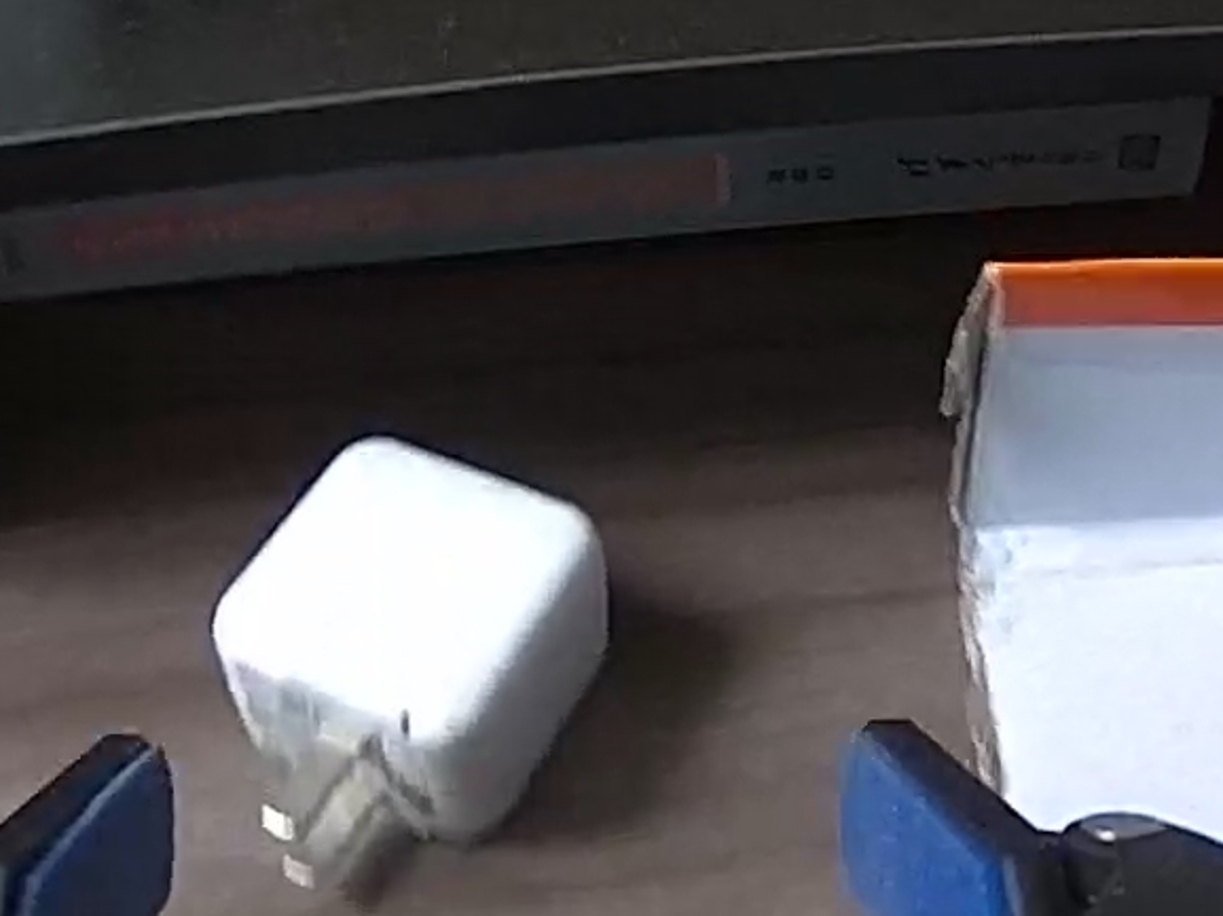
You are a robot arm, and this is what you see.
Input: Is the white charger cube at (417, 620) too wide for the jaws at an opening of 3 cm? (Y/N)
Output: Y.
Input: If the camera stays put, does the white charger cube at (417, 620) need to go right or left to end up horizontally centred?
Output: right
